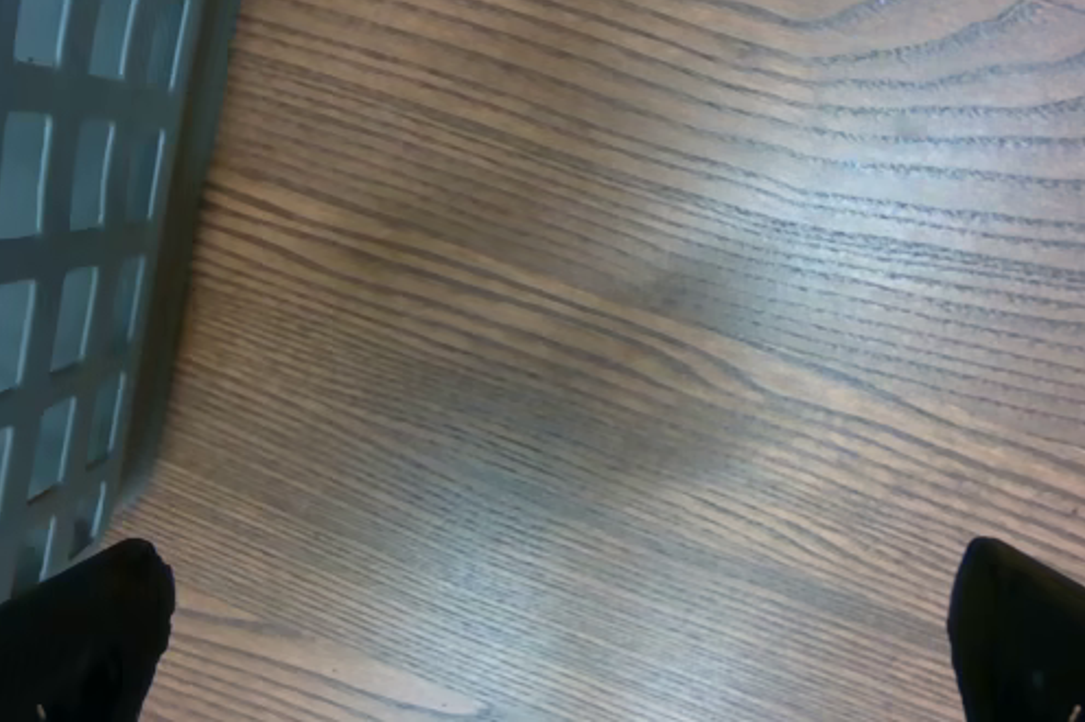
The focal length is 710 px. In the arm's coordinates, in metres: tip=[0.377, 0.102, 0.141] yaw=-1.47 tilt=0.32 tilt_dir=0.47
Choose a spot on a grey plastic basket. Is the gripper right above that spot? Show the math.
Grey plastic basket: pixel (25, 73)
Where the gripper would land: (597, 363)
Error right in the picture ≈ -0.108 m
Error up in the picture ≈ 0.075 m
Picture right, in the arm's axes = (cos(yaw), sin(yaw)) = (cos(-1.47), sin(-1.47)) = (0.101, -0.995)
Picture up, in the arm's axes = (-sin(yaw), cos(yaw)) = (0.995, 0.101)
Move = error right × picture right + error up × picture up = -0.108 × (0.101, -0.995) + 0.075 × (0.995, 0.101) = (0.064, 0.115) m
Goal = tip + move = (0.377, 0.102) + (0.064, 0.115) = (0.441, 0.217) m
Length of the move = √(0.064² + 0.115²) = 0.132 m
Lined up (within 0.02 m)? 0.132 ≥ 0.02, so no
